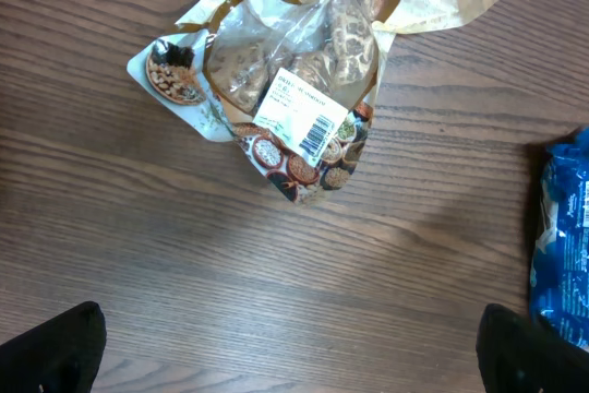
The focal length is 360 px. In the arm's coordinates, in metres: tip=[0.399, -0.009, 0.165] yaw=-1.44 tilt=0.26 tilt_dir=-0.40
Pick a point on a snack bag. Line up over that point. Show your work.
Snack bag: pixel (569, 262)
Where the gripper would land: (253, 188)
Gap right in the picture: about 0.245 m
Gap up in the picture: about -0.055 m
Picture right, in the arm's axes = (cos(yaw), sin(yaw)) = (cos(-1.44), sin(-1.44)) = (0.130, -0.991)
Picture up, in the arm's axes = (-sin(yaw), cos(yaw)) = (0.991, 0.130)
Move = gap right * picture right + gap up * picture up = 0.245 * (0.130, -0.991) + (-0.055) * (0.991, 0.130) = (-0.023, -0.250) m
New position = tip + move = (0.399, -0.009) + (-0.023, -0.250) = (0.376, -0.259) m
Length of the move = sqrt((-0.023)^2 + (-0.250)^2) = 0.251 m
Lined up already (within 0.02 m)? 0.251 >= 0.02, so no
